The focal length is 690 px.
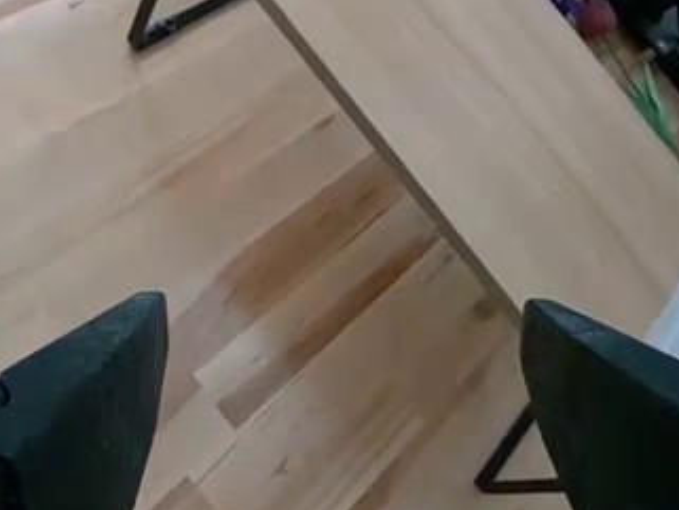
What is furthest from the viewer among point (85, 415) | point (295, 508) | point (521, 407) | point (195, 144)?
point (521, 407)

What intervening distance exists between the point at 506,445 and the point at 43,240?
13.91 inches

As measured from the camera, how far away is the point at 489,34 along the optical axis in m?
0.42

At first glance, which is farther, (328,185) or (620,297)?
(328,185)

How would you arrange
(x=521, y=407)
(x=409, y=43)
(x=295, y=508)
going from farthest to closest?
(x=521, y=407) → (x=295, y=508) → (x=409, y=43)

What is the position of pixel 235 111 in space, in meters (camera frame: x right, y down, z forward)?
(-0.077, -0.106, 0.496)

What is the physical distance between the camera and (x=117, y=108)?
453 millimetres

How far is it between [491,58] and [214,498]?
31.3cm

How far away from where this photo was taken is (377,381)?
0.48 metres

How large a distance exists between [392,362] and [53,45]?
321 millimetres

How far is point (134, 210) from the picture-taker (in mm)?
439

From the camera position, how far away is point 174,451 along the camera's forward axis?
0.41 m

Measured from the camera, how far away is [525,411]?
536 millimetres

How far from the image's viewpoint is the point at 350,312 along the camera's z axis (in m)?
0.49

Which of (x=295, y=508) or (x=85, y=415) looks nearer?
(x=85, y=415)

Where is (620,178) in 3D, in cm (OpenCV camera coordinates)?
(17.6, -4.9, 44.2)

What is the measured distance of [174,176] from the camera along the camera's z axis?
1.503 feet

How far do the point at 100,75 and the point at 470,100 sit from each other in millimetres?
249

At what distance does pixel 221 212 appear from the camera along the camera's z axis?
0.47 meters

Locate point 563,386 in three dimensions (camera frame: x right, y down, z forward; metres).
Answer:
(0.031, 0.018, 0.098)

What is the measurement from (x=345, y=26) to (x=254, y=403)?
0.24 meters

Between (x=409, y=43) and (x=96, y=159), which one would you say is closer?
(x=409, y=43)

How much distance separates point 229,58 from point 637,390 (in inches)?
18.50
